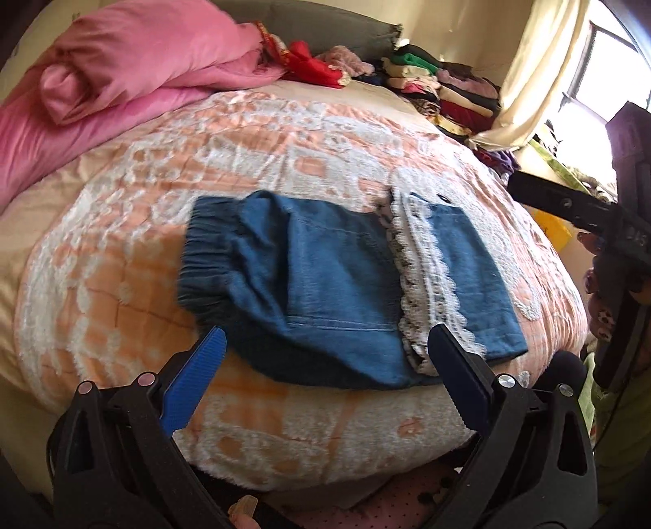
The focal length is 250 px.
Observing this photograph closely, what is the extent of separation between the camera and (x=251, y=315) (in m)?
0.14

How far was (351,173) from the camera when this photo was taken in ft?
1.16

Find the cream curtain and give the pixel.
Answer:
(541,68)

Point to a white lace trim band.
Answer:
(432,285)

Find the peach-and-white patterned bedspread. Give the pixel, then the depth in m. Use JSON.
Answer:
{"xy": [284, 142], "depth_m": 0.362}

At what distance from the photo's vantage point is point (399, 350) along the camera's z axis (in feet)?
0.60

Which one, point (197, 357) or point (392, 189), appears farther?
point (392, 189)

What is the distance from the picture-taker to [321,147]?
0.39m

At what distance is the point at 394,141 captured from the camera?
0.49 metres

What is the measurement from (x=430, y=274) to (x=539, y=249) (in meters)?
0.43

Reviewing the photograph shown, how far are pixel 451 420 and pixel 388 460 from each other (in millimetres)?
71

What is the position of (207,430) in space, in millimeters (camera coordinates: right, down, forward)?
(-82, 119, 131)

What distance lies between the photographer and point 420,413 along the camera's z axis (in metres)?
0.18

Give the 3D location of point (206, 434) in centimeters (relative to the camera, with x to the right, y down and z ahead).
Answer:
(-8.3, 12.2, 13.0)

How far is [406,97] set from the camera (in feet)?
4.68

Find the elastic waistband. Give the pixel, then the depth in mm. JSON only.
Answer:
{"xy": [203, 260], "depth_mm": 147}

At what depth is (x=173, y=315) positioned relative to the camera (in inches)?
6.37

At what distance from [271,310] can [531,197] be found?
16.7cm

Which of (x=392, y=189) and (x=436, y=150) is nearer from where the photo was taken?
(x=392, y=189)

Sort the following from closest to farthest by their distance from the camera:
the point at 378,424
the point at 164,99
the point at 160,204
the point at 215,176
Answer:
the point at 378,424 < the point at 160,204 < the point at 215,176 < the point at 164,99

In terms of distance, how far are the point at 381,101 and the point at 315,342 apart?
1183 mm
